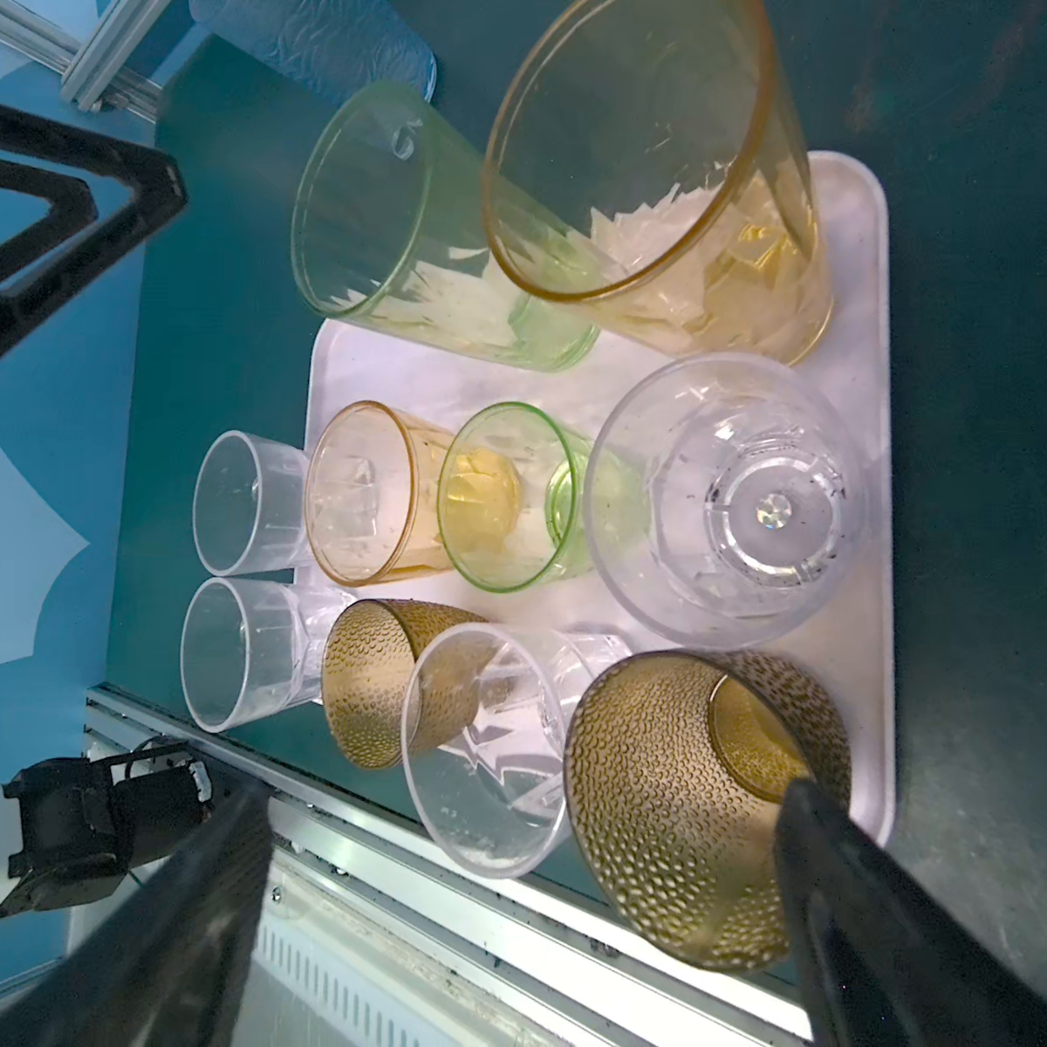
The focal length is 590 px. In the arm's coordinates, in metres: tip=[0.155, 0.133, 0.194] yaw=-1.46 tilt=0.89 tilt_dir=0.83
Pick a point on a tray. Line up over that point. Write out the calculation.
Tray: pixel (367, 365)
Spot straight below the gripper: (795, 673)
Offset right in the image ≈ -0.276 m
Offset up in the image ≈ 0.184 m
Image right, in the arm's axes = (cos(yaw), sin(yaw)) = (cos(-1.46), sin(-1.46)) = (0.111, -0.994)
Image up, in the arm's axes = (-sin(yaw), cos(yaw)) = (0.994, 0.111)
Move = offset right · image right + offset up · image up = -0.276 · (0.111, -0.994) + 0.184 · (0.994, 0.111) = (0.152, 0.295) m
New position = tip + move = (0.155, 0.133) + (0.152, 0.295) = (0.307, 0.428) m
Length of the move = √(0.152² + 0.295²) = 0.332 m
Already lined up (within 0.02 m)? 0.332 ≥ 0.02, so no
